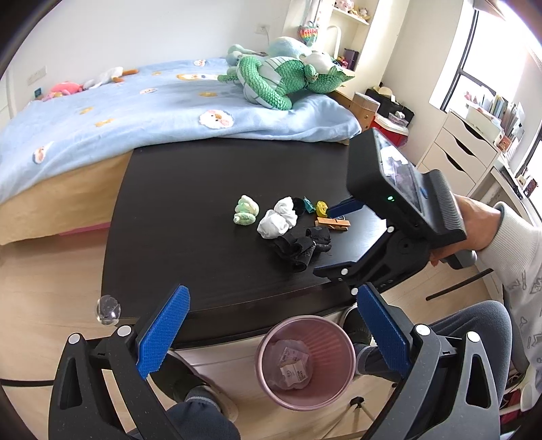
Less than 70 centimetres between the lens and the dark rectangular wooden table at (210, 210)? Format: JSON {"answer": true}
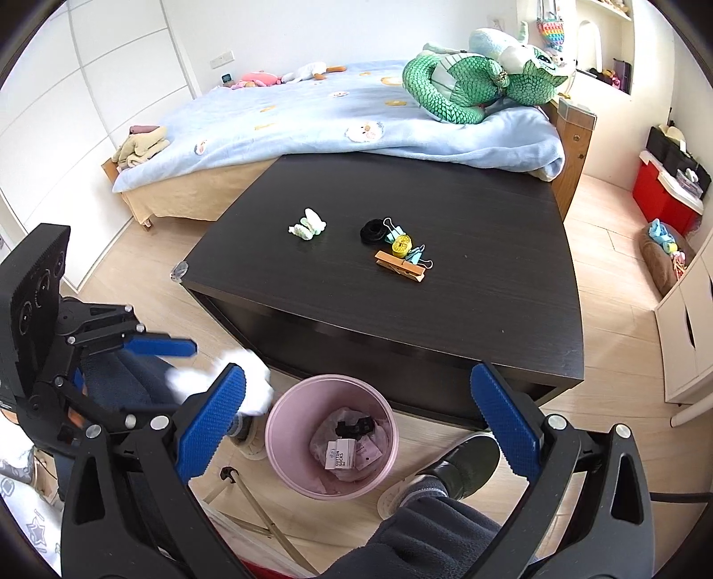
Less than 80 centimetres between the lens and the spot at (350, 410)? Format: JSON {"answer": true}
